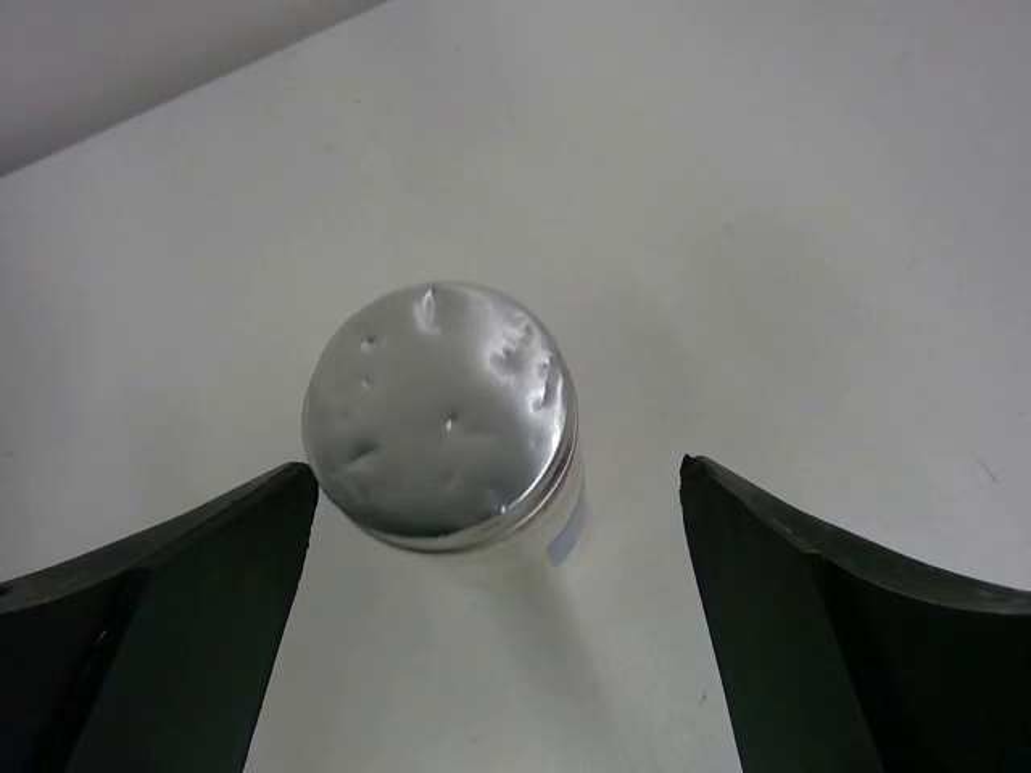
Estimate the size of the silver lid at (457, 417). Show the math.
Physical size ≈ 5.6 cm
Endpoints: (303, 417), (575, 417)
Size in the image = 575 − 303 = 272 px
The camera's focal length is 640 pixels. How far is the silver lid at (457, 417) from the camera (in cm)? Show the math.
Distance from the camera = focal length × physical size ÷ size in the image = 640 × 5.6 ÷ 272 = 13.2 cm
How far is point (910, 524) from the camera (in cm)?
24.9
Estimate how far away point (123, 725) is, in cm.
8.0
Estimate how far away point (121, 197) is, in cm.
35.9
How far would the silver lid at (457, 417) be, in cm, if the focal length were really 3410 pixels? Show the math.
Distance from the camera = focal length × physical size ÷ size in the image = 3410 × 5.6 ÷ 272 = 70.2 cm
